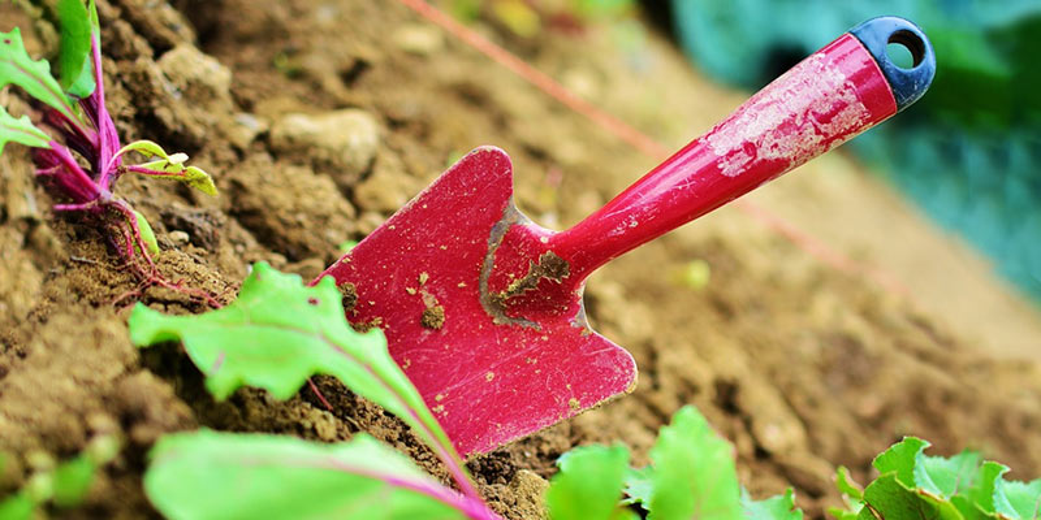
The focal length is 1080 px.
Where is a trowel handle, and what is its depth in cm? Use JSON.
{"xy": [763, 139], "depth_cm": 35.4}
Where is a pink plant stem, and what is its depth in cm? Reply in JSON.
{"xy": [103, 122], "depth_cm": 37.2}
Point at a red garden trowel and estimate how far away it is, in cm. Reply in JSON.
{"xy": [531, 277], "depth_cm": 38.8}
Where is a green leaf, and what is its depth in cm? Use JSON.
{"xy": [290, 346], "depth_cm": 29.9}
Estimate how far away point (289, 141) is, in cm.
48.4
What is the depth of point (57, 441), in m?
0.293
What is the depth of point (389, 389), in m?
0.306
